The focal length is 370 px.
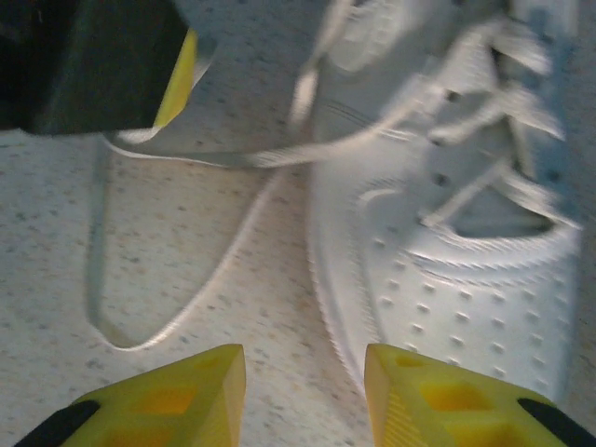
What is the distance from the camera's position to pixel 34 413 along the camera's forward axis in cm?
17.4

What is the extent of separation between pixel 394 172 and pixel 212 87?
0.12 metres

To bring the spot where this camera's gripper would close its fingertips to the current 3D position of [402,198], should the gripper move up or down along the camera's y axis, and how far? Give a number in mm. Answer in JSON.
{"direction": "up", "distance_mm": 44}

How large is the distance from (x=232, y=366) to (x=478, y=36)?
105 mm

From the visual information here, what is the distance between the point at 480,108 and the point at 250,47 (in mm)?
142

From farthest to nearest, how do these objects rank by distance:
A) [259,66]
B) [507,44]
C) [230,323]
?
[259,66] > [230,323] > [507,44]

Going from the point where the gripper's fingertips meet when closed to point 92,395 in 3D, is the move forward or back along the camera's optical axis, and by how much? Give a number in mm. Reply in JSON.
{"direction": "back", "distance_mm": 27}

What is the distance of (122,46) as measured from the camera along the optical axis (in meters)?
0.10

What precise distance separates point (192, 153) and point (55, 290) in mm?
99

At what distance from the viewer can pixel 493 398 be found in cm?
6.3

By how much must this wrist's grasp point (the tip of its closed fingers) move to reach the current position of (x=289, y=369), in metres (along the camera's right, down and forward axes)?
(-0.006, 0.032, 0.078)

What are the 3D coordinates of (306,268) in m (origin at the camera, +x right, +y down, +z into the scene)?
(0.004, 0.020, 0.179)

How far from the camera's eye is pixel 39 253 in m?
0.19

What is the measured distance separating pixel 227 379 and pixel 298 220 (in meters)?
0.11

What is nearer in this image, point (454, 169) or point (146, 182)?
point (454, 169)

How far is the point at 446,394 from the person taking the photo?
7.2 centimetres

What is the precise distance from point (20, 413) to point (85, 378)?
0.03 meters

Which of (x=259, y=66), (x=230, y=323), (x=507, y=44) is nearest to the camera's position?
(x=507, y=44)

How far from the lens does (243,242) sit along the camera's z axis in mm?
183

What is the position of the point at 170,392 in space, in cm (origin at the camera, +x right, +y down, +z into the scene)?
(-2.5, 3.3, 7.2)

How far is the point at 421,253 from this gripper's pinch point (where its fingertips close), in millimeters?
50

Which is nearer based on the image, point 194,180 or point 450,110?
point 450,110

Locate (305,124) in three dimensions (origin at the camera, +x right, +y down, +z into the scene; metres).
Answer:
(0.003, -0.054, 0.191)

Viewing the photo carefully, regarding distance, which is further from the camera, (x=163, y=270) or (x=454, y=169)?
(x=163, y=270)

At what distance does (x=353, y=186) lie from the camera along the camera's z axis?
0.442ft

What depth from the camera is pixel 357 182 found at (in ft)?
0.44

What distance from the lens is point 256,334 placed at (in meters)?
0.17
